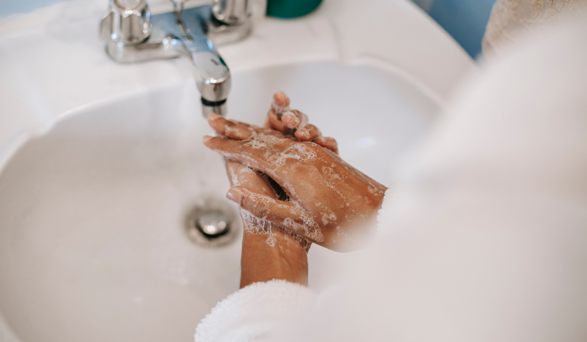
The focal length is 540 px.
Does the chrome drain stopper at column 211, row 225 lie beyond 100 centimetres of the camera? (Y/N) N
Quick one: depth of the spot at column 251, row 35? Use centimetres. From the viewpoint of this photo, the spot at column 251, row 35 is 61.8 centimetres away.
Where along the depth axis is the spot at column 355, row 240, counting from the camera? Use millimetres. In this image, the depth of the spot at column 355, row 240 is roughly 491 millimetres.
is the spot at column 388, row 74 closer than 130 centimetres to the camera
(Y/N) Y
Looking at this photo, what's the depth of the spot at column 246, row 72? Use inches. From where the picture was taken, the spot at column 246, row 72 is about 23.4 inches away.
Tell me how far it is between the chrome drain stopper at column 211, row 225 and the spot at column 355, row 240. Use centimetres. The Euclidean distance from the chrome drain stopper at column 211, row 225 to the spot at column 355, row 240 measures 19.7 centimetres.
